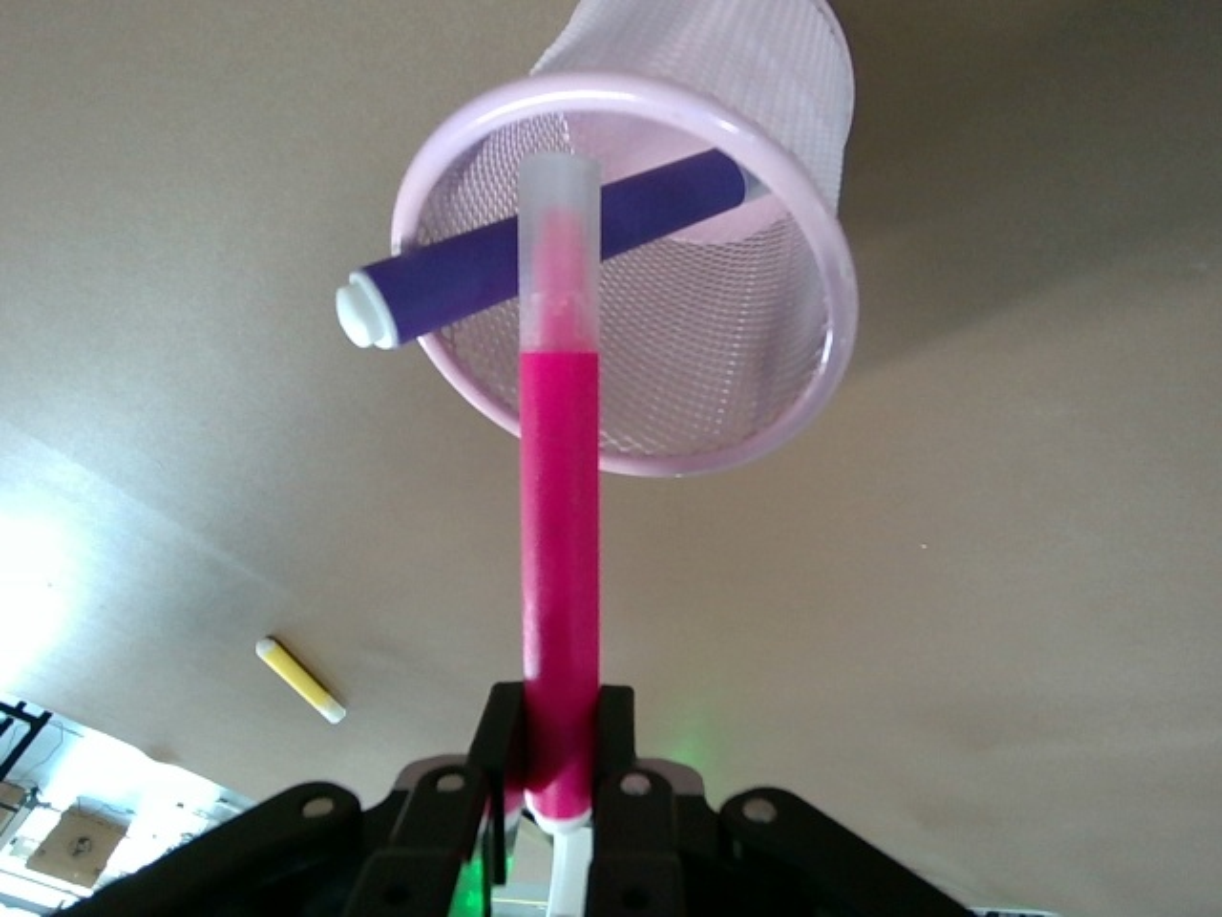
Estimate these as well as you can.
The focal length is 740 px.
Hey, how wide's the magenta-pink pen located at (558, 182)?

1.4 cm

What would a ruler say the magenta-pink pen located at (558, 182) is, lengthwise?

12.4 cm

